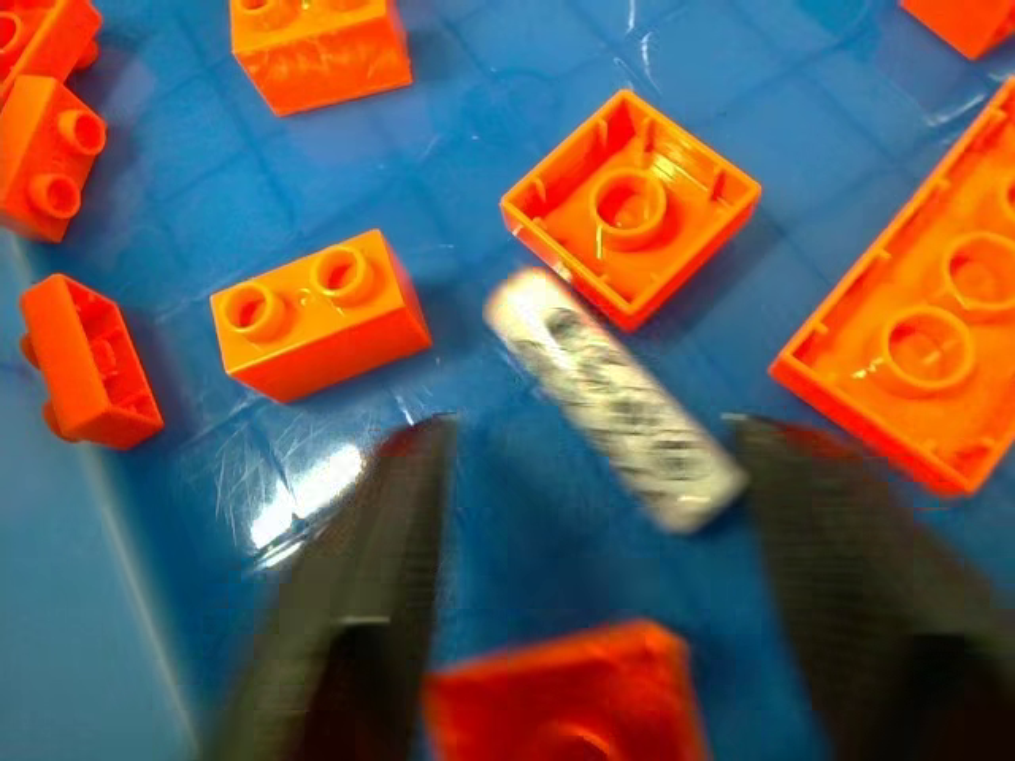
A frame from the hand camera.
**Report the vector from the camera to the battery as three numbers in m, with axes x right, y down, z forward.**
(0.019, 0.003, 0.101)

